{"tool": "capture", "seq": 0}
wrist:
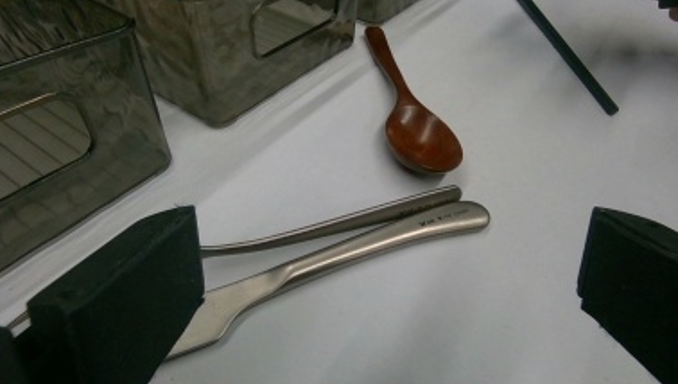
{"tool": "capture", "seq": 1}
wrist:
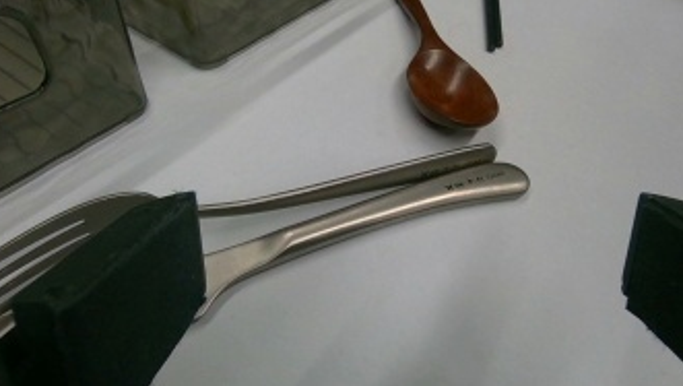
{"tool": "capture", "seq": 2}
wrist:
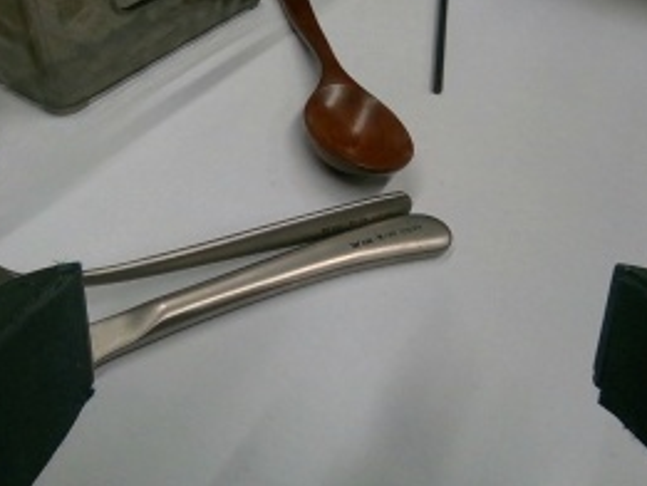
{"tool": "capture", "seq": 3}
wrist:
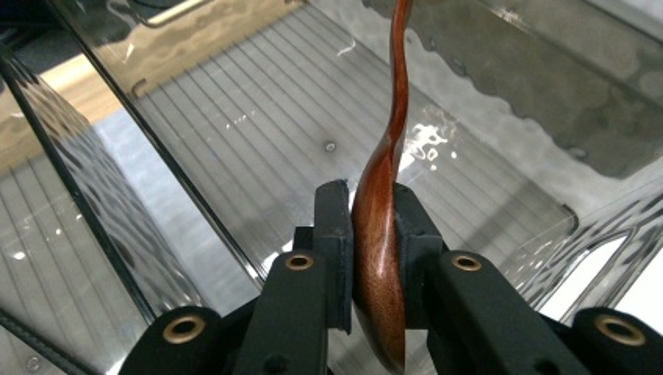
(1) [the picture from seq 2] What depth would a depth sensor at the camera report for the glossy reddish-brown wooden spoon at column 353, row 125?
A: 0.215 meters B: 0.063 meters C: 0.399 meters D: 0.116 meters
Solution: A
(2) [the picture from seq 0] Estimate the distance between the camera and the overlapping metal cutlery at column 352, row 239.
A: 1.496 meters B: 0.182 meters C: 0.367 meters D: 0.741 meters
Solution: B
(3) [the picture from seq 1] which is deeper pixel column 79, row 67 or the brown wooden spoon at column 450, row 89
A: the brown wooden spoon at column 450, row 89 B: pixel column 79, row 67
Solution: A
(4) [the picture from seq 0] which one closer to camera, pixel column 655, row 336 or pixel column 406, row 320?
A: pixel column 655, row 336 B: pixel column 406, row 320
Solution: A
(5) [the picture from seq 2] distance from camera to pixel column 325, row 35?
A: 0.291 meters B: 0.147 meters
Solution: A
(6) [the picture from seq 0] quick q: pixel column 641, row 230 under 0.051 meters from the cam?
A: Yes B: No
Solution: B
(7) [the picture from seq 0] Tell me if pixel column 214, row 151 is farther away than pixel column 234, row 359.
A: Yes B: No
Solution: A
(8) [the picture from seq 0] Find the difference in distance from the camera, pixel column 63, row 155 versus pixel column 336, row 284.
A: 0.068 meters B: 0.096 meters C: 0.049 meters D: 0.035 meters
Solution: D
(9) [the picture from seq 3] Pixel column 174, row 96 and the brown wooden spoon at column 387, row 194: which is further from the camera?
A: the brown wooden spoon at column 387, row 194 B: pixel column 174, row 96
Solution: B
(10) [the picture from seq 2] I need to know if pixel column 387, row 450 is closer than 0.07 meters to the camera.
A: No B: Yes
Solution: A
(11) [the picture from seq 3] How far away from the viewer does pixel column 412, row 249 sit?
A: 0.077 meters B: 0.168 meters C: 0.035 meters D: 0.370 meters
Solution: A
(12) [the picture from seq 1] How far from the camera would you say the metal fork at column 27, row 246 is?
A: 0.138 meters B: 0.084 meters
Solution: A
